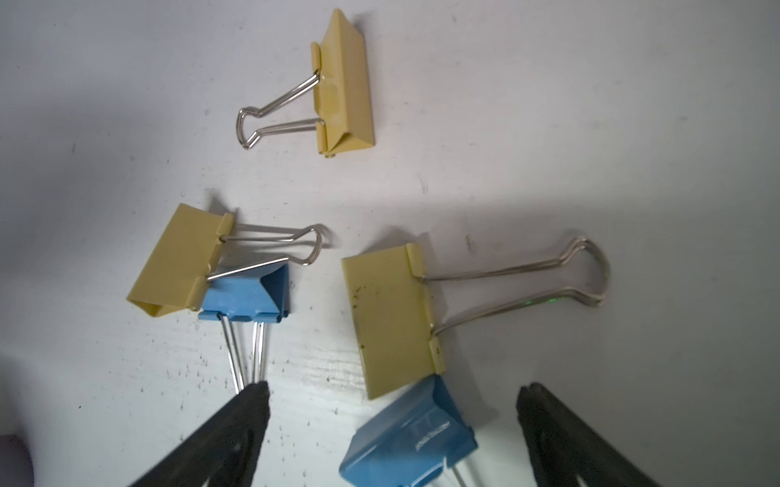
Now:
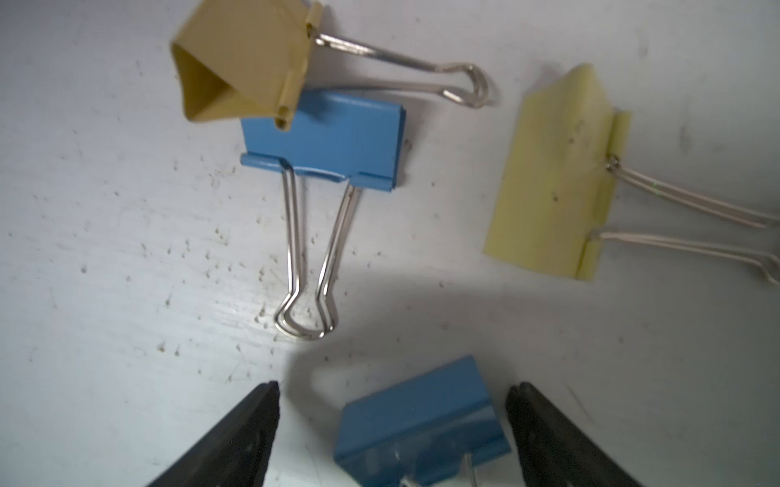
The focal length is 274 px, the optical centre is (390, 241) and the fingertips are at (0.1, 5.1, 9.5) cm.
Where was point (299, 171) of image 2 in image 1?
[230, 316]
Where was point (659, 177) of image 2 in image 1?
[462, 275]
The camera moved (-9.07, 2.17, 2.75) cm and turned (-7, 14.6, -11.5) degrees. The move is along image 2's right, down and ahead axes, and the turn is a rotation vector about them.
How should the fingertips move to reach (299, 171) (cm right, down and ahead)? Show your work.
In image 1: (230, 316)
Lens distortion: small
With the camera's turn undone = (230, 316) rotated by (7, -14.6, 11.5) degrees = (111, 246)
Parallax in x = 111 - 299 = -188 px
Pixels from centre = 111 - 390 = -279 px
Depth = (focal length × move right - pixels from centre × move ahead) / parallax = (274 × (-9.07) - (-279) × 2.75) / (-188) = (-2485.18 - (-767.25)) / (-188) = -1717.93 / (-188) = 9.1 cm
Right of the camera = (x - centre x) × depth / focal length = (299 - 390) × 9.1 / 274 = -3.0 cm
Down from the camera = (y - centre y) × depth / focal length = (171 - 241) × 9.1 / 274 = -2.3 cm
Offset = (right, down, depth) - fingertips = (-3.0, -2.3, 9.1) - (0.1, 5.1, 9.5) = (-3.1, -7.4, -0.4) cm
Would closing now pinch that exact spot? no
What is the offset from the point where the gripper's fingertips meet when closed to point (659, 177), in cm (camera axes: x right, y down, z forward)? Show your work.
In image 1: (462, 275)
Lens distortion: small
With the camera's turn undone = (462, 275) rotated by (7, -14.6, 11.5) degrees = (386, 247)
Parallax in x = 386 - 659 = -273 px
Pixels from centre = 386 - 390 = -4 px
Depth = (focal length × move right - pixels from centre × move ahead) / parallax = (274 × (-9.07) - (-4) × 2.75) / (-273) = (-2485.18 - (-11)) / (-273) = -2474.18 / (-273) = 9.1 cm
Right of the camera = (x - centre x) × depth / focal length = (659 - 390) × 9.1 / 274 = 8.9 cm
Down from the camera = (y - centre y) × depth / focal length = (177 - 241) × 9.1 / 274 = -2.1 cm
Offset = (right, down, depth) - fingertips = (8.9, -2.1, 9.1) - (0.1, 5.1, 9.5) = (8.8, -7.2, -0.4) cm
Would closing now pinch that exact spot? no
